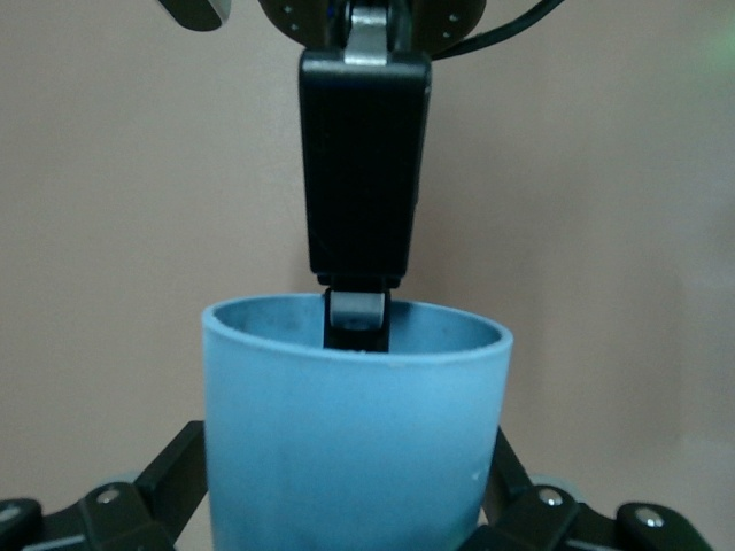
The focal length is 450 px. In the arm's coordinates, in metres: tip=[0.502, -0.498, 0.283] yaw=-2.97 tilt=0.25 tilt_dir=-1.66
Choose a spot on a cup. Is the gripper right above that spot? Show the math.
Cup: at (340, 450)
Going straight down, the gripper lands at: (343, 448)
Error right in the image ≈ 0.000 m
Error up in the image ≈ 0.012 m
Image right, in the arm's axes = (cos(yaw), sin(yaw)) = (cos(-2.97), sin(-2.97)) = (-0.985, -0.171)
Image up, in the arm's axes = (-sin(yaw), cos(yaw)) = (0.171, -0.985)
Move = error right × image right + error up × image up = 0.000 × (-0.985, -0.171) + 0.012 × (0.171, -0.985) = (0.002, -0.012) m
Target = tip + move = (0.502, -0.498) + (0.002, -0.012) = (0.504, -0.510) m
Distance to move = √(0.002² + (-0.012)²) = 0.012 m
Lined up (within 0.02 m)? 0.012 < 0.02, so yes
